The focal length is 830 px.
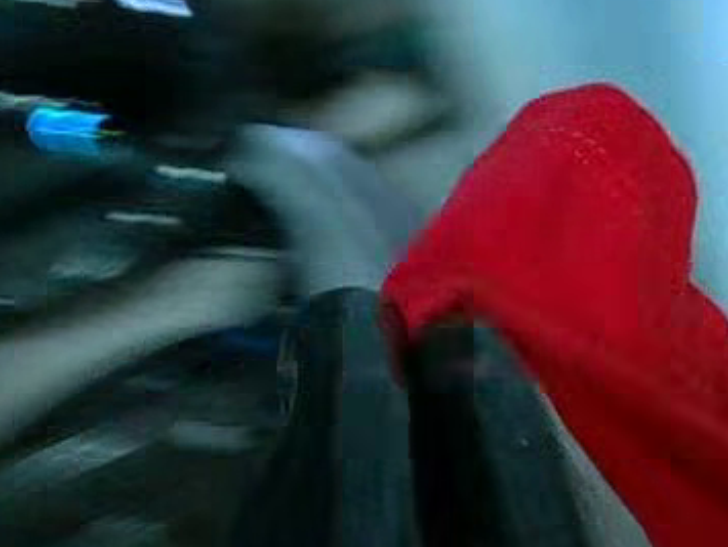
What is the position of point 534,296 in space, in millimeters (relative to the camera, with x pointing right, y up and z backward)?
(20, -3, -101)

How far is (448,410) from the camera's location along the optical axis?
0.241 feet

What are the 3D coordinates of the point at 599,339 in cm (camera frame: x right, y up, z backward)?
(2.9, -0.8, -10.2)

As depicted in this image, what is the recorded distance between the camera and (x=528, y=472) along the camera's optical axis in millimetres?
65

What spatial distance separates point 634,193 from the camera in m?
0.123

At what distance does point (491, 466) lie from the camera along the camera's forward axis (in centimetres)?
6.6

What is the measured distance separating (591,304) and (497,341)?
0.030m

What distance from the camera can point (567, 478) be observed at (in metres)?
0.066

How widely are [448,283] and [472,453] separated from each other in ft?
0.106

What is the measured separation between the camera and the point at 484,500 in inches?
2.49

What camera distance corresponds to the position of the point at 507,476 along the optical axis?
0.213 ft

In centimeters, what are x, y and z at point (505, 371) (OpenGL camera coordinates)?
(1.3, -0.9, -7.5)

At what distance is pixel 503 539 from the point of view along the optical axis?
60 mm

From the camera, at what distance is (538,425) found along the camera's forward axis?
0.070 meters
